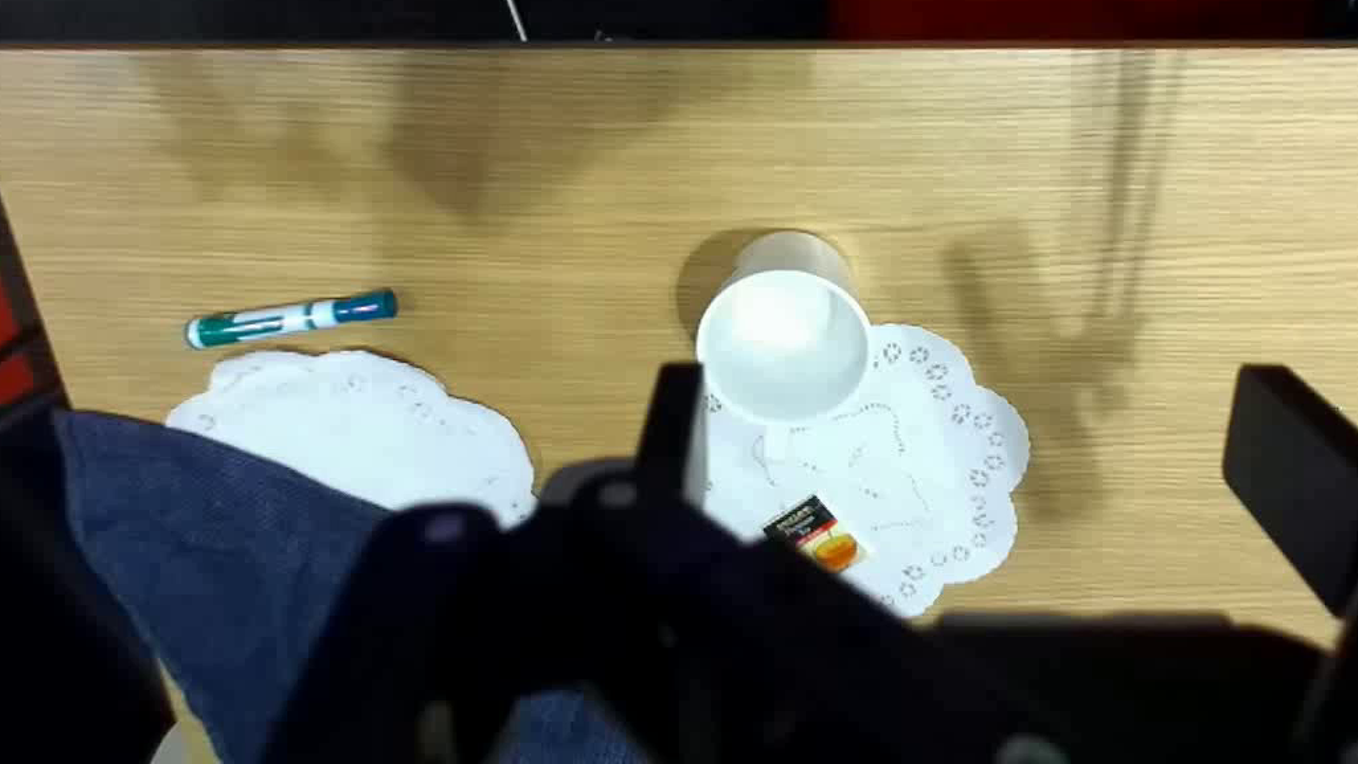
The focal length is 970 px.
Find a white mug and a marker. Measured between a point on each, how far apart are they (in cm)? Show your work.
White mug: at (782, 329), depth ≈ 59.4 cm
Marker: at (241, 325), depth ≈ 60.2 cm
Gap in the image plane ≈ 33.5 cm
Depth gap = 60.2 − 59.4 = 0.8 cm
Distance = √(gap in the image plane² + depth gap²) = √(33.5² + 0.8²) = 33.5 cm
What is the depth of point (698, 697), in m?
0.098
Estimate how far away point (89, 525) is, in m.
0.660
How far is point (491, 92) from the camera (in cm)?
55.0
